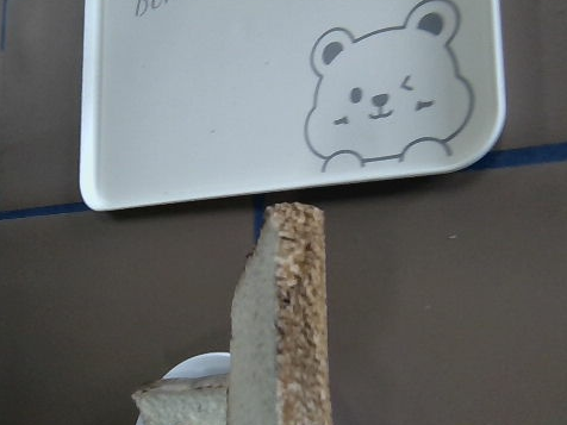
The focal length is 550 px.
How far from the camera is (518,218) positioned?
1.004 ft

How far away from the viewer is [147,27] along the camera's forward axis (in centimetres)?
50.9

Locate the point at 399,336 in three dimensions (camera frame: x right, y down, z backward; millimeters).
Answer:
(70, 75, -336)

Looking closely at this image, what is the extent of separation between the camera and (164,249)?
46.3cm

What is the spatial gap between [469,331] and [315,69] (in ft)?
0.661

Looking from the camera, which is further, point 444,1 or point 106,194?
point 106,194

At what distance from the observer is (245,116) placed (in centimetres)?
42.3

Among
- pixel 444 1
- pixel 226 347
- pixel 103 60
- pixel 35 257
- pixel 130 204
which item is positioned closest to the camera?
pixel 444 1

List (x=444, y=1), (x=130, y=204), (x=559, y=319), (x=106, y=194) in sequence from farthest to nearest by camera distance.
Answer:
(x=106, y=194), (x=130, y=204), (x=444, y=1), (x=559, y=319)

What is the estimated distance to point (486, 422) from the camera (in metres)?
0.303

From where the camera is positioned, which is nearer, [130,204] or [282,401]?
[282,401]

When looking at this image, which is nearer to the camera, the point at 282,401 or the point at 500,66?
the point at 282,401

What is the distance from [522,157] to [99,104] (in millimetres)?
392

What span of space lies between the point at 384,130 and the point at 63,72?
1.267 feet

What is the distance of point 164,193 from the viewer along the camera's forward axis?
46.3 cm

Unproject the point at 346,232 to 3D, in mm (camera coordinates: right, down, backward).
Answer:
(41, 13, -365)

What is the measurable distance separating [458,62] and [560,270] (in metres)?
0.131

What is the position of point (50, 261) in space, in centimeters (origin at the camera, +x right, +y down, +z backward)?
(-24.4, 5.1, -56.2)

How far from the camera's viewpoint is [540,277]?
29.7cm

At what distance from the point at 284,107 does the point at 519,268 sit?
0.632 ft

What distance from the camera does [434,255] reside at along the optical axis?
0.330 meters

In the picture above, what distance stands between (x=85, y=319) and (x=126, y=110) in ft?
0.671

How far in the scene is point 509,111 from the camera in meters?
0.315
